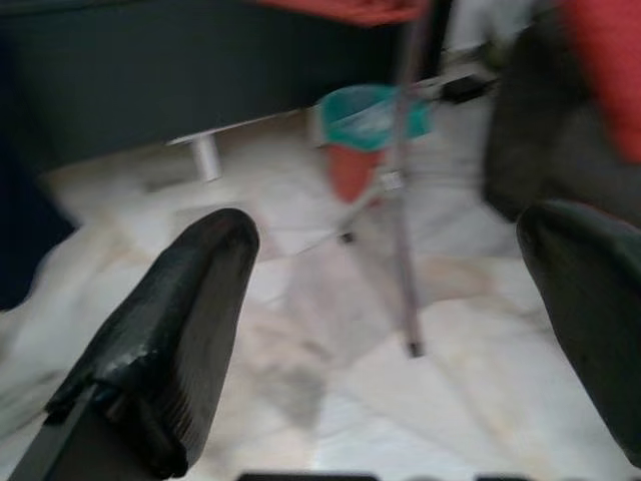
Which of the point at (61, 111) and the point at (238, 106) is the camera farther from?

point at (238, 106)

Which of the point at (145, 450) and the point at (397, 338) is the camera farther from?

point at (397, 338)

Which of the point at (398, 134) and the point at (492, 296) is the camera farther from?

point at (492, 296)

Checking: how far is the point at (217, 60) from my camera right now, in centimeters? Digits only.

93.0

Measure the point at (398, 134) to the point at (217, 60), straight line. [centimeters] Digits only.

50.9

